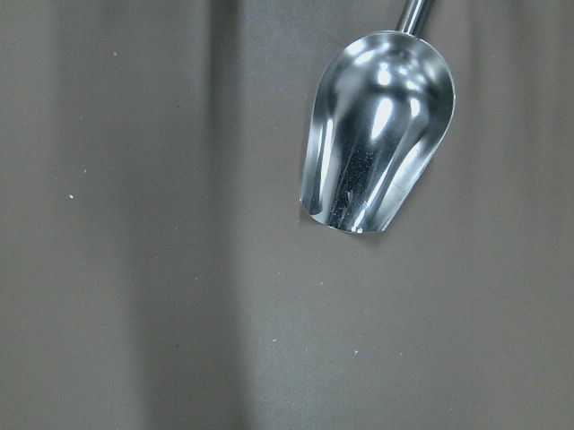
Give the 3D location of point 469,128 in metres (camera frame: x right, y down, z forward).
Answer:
(0.146, -0.068, 0.331)

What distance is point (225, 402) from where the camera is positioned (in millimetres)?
338

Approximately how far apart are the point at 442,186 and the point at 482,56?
0.353 ft

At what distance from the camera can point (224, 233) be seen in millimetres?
332

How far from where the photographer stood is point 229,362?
1.104 ft

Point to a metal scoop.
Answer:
[377, 134]

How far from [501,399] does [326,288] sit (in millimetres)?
173

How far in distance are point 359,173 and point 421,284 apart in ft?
0.35

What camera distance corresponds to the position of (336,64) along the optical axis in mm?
305

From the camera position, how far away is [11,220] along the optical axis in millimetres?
329

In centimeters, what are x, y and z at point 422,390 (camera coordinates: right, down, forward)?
(11.2, 14.6, 34.0)

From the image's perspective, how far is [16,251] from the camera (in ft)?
1.08

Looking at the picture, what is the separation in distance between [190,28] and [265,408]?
31.1 centimetres

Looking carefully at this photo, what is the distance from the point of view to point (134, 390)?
13.22 inches

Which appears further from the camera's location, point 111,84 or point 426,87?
point 111,84

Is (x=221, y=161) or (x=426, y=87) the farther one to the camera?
(x=221, y=161)

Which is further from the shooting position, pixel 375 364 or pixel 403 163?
pixel 375 364

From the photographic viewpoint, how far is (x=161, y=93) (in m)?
0.33
